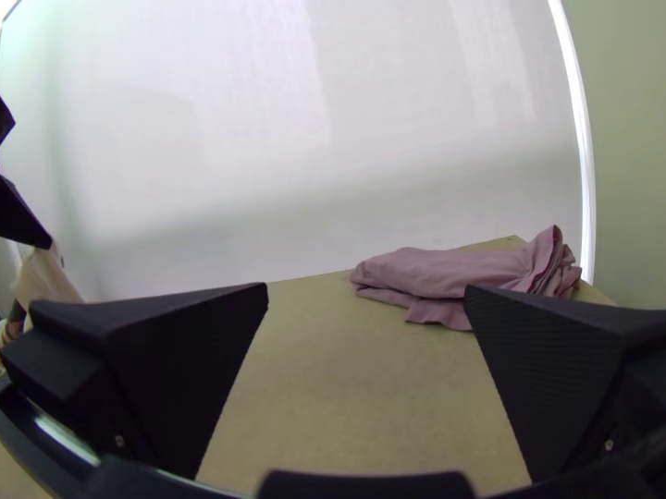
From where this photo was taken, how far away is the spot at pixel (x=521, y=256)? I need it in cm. Depth: 34.3 cm.
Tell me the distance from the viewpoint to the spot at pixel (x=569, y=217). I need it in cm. The spot at pixel (x=569, y=217) sits about 60.0 cm away.
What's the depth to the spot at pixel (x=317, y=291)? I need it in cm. 51.5 cm, roughly.
